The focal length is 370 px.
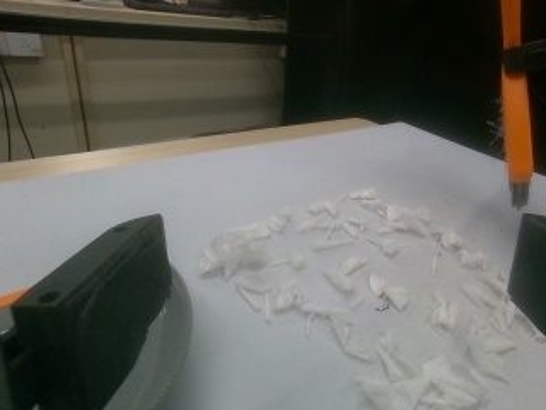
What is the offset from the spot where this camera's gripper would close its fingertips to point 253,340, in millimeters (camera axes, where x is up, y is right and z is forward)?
(-75, -30, 115)

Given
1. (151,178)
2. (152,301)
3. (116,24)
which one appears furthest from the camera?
(116,24)

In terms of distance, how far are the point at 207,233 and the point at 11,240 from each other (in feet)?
0.47

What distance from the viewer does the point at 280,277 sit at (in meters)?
0.28

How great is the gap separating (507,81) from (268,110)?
157.7 centimetres

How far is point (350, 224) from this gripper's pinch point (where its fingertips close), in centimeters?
24.9

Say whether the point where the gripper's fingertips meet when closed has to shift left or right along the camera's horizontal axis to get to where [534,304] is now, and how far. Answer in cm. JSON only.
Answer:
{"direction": "right", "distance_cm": 4.1}

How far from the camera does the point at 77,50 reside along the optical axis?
130.8 cm

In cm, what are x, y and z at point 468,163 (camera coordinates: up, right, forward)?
(6.4, 29.7, 54.0)

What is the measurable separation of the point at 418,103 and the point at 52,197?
1.05 metres

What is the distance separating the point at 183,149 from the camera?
0.53 metres

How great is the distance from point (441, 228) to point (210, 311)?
0.25 metres

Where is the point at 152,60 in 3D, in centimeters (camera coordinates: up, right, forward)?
(55.8, -46.2, 147.0)

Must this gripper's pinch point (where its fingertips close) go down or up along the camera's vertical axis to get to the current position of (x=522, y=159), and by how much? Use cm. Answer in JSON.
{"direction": "up", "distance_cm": 4.8}

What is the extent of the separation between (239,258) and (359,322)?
0.10 meters

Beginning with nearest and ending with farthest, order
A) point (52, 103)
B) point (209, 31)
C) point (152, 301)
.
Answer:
point (152, 301) < point (209, 31) < point (52, 103)

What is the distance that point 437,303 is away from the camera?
10.46 inches

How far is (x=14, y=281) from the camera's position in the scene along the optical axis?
257mm

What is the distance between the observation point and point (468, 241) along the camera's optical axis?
345 millimetres

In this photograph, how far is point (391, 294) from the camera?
0.890 ft

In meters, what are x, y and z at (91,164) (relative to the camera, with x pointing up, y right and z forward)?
(0.048, -0.215, 0.458)

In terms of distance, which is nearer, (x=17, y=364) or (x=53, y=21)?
(x=17, y=364)

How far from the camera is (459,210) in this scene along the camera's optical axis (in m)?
0.40

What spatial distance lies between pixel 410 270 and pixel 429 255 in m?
0.03

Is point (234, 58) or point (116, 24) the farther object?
point (234, 58)

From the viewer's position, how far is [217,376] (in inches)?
8.07

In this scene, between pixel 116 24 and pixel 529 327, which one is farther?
pixel 116 24
